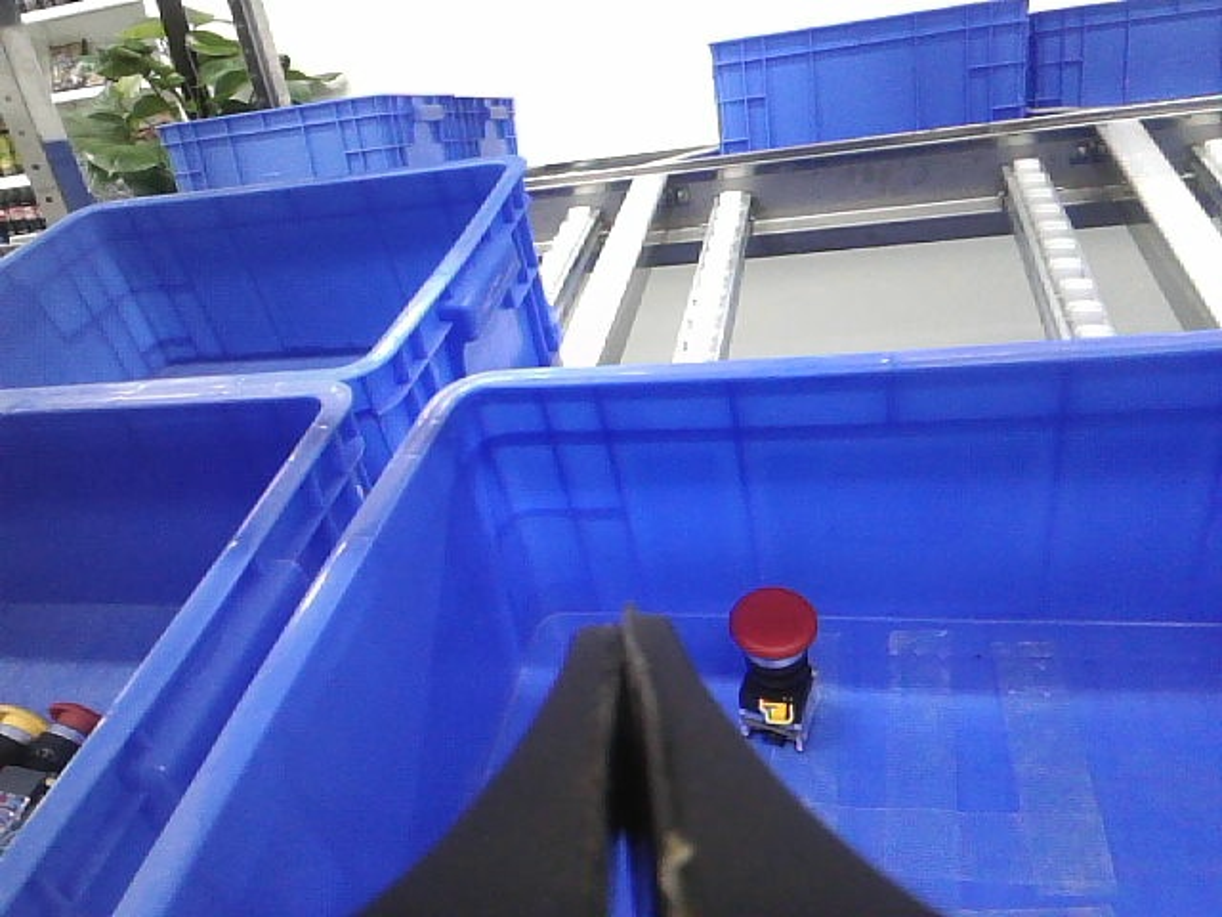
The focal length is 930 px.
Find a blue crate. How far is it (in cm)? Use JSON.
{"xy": [936, 67], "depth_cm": 117.8}
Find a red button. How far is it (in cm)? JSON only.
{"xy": [774, 621], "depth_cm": 40.4}
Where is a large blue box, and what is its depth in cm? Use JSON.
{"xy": [1127, 52], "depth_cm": 135.9}
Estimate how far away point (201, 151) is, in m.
1.45
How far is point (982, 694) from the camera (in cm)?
43.8
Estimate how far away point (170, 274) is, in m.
0.82
